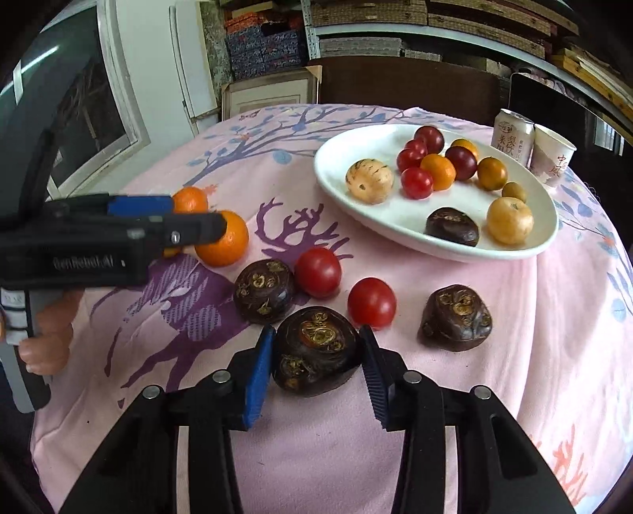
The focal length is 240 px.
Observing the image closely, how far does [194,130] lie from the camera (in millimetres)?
1132

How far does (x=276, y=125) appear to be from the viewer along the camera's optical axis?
1.360ft

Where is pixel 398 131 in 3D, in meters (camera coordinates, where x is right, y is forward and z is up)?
(0.109, 0.278, 0.187)

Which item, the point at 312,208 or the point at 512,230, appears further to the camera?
the point at 312,208

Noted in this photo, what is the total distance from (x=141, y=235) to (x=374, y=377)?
0.105 metres

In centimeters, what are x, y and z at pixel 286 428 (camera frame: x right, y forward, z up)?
(-1.6, 10.5, -8.2)

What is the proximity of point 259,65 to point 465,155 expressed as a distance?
1438 millimetres

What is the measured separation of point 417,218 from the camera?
187 mm

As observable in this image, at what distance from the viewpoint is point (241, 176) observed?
0.925 ft

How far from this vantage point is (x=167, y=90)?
853 millimetres

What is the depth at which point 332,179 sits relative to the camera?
0.682 feet

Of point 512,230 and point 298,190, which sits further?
point 298,190

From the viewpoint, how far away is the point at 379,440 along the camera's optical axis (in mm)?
96

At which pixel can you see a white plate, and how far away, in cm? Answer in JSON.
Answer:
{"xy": [379, 221], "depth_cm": 14.3}

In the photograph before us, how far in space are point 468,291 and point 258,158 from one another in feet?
1.010

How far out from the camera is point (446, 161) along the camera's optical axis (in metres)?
0.189

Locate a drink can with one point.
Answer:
(512, 136)

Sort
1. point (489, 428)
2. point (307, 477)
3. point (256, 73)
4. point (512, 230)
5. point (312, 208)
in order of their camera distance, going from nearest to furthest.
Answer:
point (489, 428), point (307, 477), point (512, 230), point (312, 208), point (256, 73)

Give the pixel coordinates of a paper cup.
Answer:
(552, 156)

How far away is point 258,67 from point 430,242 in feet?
5.053
